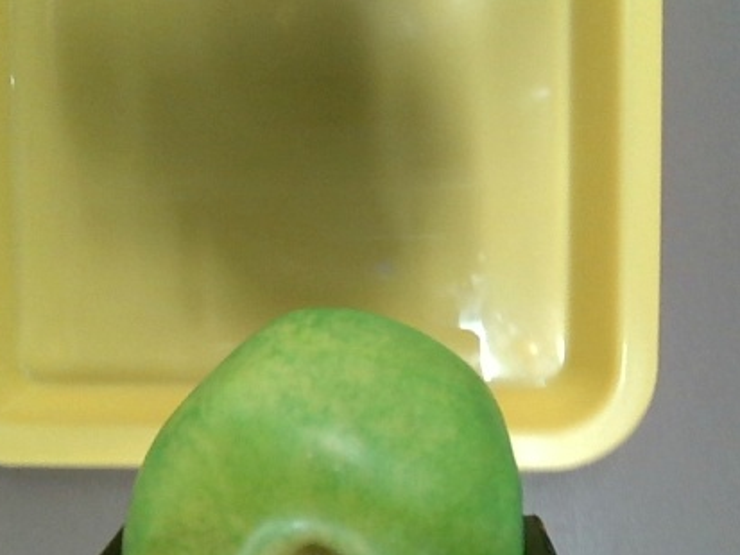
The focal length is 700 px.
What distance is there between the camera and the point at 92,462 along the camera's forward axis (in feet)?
0.792

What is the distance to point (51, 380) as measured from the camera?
26.7 cm

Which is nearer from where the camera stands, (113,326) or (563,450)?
(563,450)

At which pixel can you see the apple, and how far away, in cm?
(323, 507), 11.1 cm

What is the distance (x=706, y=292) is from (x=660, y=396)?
0.143ft

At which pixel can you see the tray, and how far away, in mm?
(285, 124), 263 mm

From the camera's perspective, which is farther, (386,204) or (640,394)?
(386,204)

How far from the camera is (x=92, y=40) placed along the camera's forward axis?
0.869 ft

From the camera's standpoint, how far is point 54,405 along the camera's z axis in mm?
255

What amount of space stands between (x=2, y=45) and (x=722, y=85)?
274mm

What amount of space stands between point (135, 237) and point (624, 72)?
0.613 feet

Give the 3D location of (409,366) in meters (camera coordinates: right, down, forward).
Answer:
(0.007, 0.016, 0.126)

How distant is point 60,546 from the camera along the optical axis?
27.5cm

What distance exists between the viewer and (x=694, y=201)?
0.263 m

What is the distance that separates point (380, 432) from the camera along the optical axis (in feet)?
0.376

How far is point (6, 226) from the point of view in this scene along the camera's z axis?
265 mm

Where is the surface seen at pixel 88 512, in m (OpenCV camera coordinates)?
(-0.112, 0.094, 0.274)

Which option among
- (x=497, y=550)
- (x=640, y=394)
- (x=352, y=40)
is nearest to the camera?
(x=497, y=550)

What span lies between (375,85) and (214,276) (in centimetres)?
9.5
